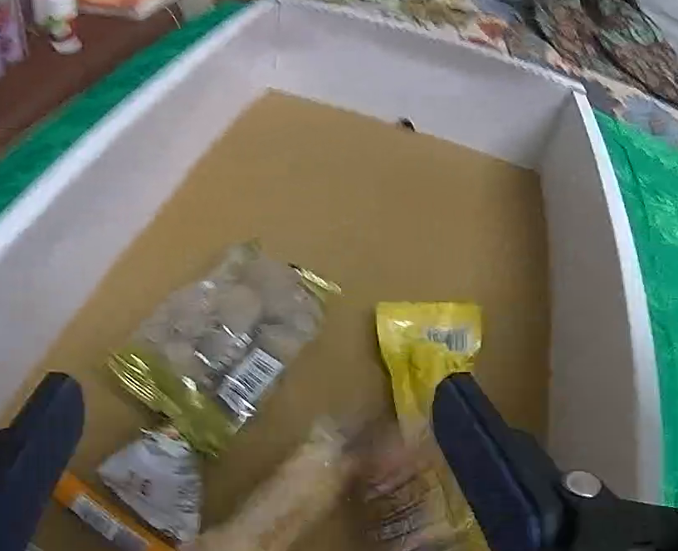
<question>What depth would a depth sensor at the camera report for the yellow packet at (426,342)? Roughly is fine. Tell me briefly.</question>
<answer>That's 30 cm.</answer>
<question>What depth would a depth sensor at the camera report for the cream snack bar at (290,500)? Roughly is fine. Tell me briefly.</question>
<answer>That's 21 cm.</answer>
<question>What depth would a depth sensor at the camera report for pixel (631,163)? Roughly is fine. Tell me briefly.</question>
<answer>That's 55 cm.</answer>
<question>What depth would a depth sensor at the camera report for the brown side table at (24,95)? Roughly is fine. Tell me briefly.</question>
<answer>That's 56 cm.</answer>
<question>What depth would a depth sensor at the camera report for the white box at (615,202)? Roughly is fine. Tell me briefly.</question>
<answer>That's 30 cm.</answer>
<question>What depth would a depth sensor at the camera report for pixel (446,156)? Roughly is fine. Tell me briefly.</question>
<answer>That's 47 cm.</answer>
<question>Which of the two, pixel (651,236) or pixel (275,496), is further from the camera? Tell me briefly.</question>
<answer>I think pixel (651,236).</answer>
<question>Let me know the depth of pixel (612,82). Roughly is fine. Tell me briefly.</question>
<answer>Maybe 93 cm.</answer>
